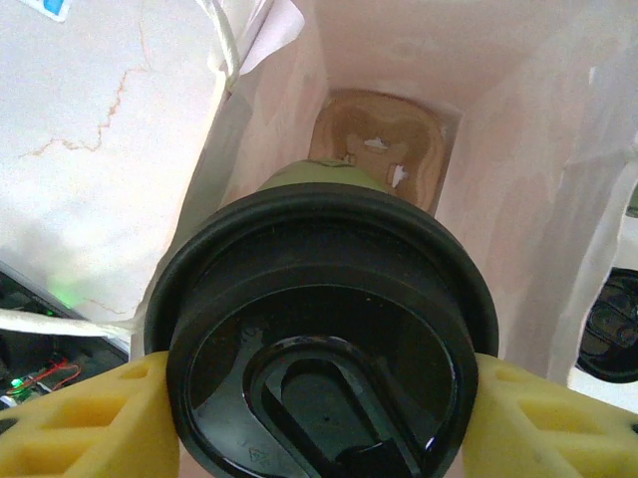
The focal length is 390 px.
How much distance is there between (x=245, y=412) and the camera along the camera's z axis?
86 mm

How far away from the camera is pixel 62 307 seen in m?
0.40

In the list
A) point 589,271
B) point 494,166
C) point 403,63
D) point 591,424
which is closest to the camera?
point 591,424

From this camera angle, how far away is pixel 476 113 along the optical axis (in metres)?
0.27

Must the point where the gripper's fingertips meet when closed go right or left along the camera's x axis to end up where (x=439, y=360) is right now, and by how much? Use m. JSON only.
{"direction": "right", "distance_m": 0.024}

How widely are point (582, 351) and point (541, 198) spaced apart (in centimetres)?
23.3

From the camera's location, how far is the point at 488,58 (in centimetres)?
22.0

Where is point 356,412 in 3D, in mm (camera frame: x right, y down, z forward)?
(8, 37, 84)

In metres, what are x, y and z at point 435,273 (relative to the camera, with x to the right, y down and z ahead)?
(0.026, 0.008, 0.088)

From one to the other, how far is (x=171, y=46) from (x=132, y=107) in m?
0.07

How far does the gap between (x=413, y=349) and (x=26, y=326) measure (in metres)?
0.40

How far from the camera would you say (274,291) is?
0.246 feet

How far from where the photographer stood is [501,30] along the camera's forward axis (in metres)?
0.19

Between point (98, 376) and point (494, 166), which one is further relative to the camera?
point (494, 166)

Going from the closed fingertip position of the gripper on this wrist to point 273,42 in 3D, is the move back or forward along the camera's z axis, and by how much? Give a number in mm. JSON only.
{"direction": "forward", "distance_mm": 31}

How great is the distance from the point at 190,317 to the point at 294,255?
0.03 meters

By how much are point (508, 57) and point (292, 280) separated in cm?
20.2

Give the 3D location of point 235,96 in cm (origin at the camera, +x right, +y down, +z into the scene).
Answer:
(-2.5, -4.5, 12.2)

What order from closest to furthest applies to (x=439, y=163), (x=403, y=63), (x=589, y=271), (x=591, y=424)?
(x=591, y=424) < (x=589, y=271) < (x=403, y=63) < (x=439, y=163)

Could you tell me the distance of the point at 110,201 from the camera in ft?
1.27

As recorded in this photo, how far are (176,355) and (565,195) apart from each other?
5.32 inches

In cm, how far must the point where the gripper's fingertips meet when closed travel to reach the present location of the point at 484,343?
4.1

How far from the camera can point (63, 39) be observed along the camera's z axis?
38.5 cm

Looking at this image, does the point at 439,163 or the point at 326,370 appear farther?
the point at 439,163

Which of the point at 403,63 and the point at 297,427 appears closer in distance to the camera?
the point at 297,427

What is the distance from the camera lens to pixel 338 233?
83mm

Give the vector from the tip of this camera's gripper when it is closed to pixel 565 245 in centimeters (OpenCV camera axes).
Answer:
(7.8, -3.2, 3.1)
